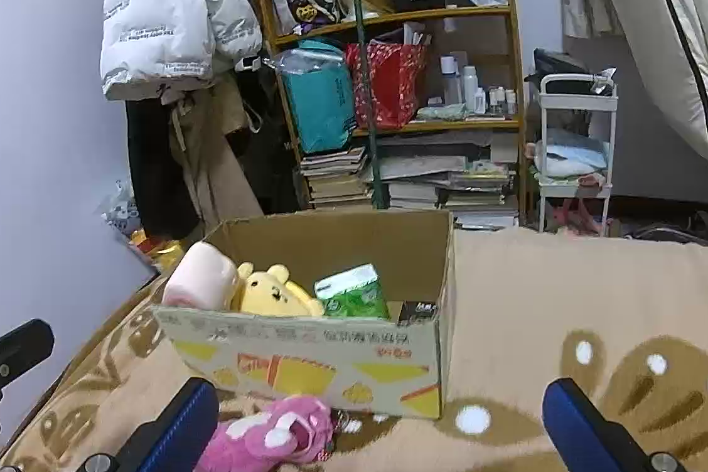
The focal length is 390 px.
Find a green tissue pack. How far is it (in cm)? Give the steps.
Location: (354, 293)
Opposite edges: (324, 307), (381, 290)
Apparent size = √((381 − 324)² + (307 − 290)²) = 59 px
Actual size ≈ 5.1 cm
Distance = focal length × actual size ÷ apparent size = 390 × 5.1 ÷ 59 = 33.7 cm
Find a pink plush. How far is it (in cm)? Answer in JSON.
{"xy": [263, 439], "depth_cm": 25.0}
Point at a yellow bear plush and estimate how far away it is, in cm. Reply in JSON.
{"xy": [275, 290], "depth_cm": 32.6}
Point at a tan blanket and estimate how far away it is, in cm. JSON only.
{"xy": [632, 304], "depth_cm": 35.4}
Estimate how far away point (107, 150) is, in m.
1.008
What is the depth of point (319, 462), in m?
0.279
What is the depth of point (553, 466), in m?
0.240
